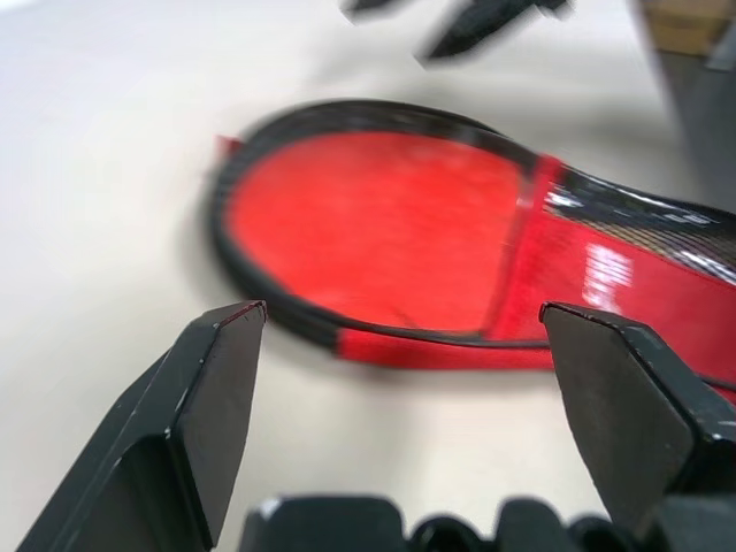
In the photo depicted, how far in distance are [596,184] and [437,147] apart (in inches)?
3.75

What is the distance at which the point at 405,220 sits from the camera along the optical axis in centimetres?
24.1

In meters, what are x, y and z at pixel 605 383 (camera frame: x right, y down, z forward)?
(0.041, 0.018, 0.078)

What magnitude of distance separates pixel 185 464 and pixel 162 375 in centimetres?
1.3

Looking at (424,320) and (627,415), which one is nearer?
(627,415)

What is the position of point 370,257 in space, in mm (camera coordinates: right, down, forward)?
(2, -11, 221)

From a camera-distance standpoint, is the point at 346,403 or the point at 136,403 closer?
the point at 136,403

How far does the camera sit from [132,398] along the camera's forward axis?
0.063 metres

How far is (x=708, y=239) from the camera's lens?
231 mm

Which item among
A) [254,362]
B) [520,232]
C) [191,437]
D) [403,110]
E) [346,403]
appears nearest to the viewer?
[191,437]

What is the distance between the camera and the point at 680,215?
0.244 m

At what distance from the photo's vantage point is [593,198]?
25.2cm

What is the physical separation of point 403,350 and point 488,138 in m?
0.166

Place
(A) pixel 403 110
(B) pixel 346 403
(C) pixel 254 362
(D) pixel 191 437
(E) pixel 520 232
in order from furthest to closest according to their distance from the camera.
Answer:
1. (A) pixel 403 110
2. (E) pixel 520 232
3. (B) pixel 346 403
4. (C) pixel 254 362
5. (D) pixel 191 437

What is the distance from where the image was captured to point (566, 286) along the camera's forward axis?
8.24 inches

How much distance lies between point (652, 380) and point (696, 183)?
0.950 feet

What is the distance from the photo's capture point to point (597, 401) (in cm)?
8.0

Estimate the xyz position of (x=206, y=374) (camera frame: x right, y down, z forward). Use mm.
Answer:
(-24, 14, 68)

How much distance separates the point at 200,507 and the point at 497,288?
0.171 meters

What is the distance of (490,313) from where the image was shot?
0.200 m

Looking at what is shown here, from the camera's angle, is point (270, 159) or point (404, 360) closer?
point (404, 360)

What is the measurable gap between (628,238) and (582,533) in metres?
0.212

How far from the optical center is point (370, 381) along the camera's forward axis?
18.6cm
